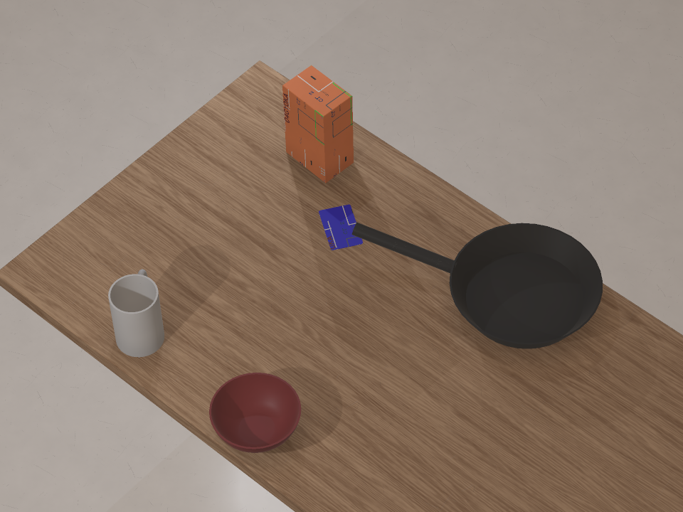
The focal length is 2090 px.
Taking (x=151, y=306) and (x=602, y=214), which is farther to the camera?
(x=602, y=214)

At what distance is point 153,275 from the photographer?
3357 millimetres

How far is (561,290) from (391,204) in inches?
12.77

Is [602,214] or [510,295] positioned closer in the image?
[510,295]

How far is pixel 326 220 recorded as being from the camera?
342.0cm

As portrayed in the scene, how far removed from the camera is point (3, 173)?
14.783ft

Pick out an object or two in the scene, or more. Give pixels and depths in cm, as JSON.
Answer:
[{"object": "mug", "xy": [136, 314], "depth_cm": 317.2}, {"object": "pan", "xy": [515, 281], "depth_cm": 333.1}]

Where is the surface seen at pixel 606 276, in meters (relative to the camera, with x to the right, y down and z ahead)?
(0.545, 0.042, 4.304)

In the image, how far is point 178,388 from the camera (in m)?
3.219

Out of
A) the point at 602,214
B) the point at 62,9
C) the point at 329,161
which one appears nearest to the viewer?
the point at 329,161

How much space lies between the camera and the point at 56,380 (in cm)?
416.5

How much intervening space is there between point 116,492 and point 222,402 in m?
0.903

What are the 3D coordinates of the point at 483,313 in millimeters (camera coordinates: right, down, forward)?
(223, 91, 3293)

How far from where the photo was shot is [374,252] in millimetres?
3378

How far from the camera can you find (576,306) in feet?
10.823

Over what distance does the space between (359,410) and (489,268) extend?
0.340 metres

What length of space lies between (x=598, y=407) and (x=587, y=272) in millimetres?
242

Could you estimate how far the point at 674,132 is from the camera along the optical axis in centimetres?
454.4
